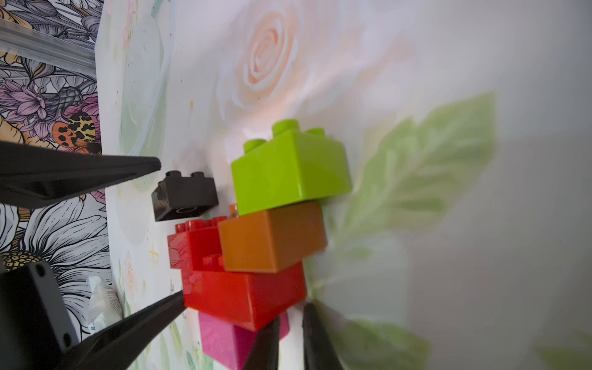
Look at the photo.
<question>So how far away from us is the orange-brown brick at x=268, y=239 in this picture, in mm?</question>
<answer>It's 78 mm away.</answer>
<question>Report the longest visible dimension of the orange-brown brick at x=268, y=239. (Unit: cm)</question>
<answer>Roughly 5 cm at its longest.</answer>
